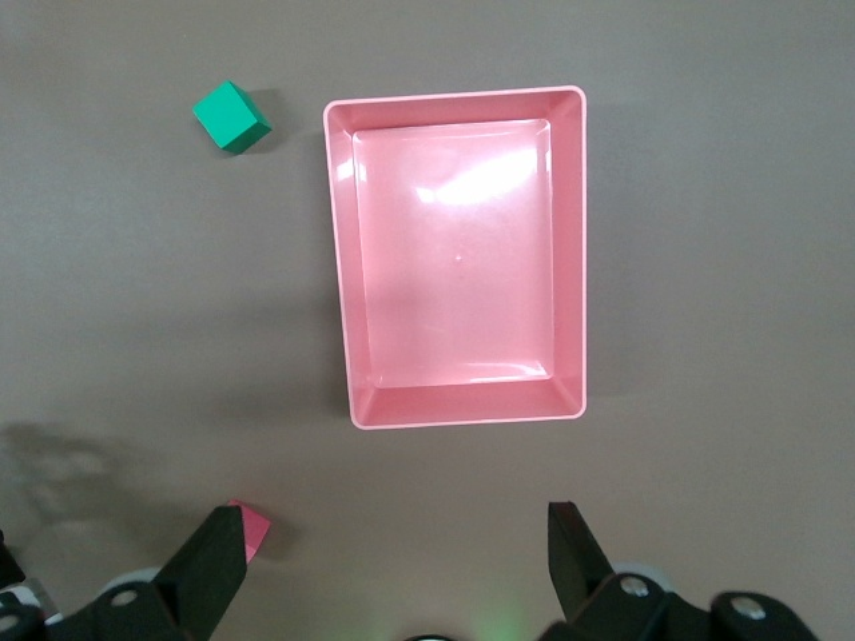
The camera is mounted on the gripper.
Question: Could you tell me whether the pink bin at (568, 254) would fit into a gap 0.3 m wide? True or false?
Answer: true

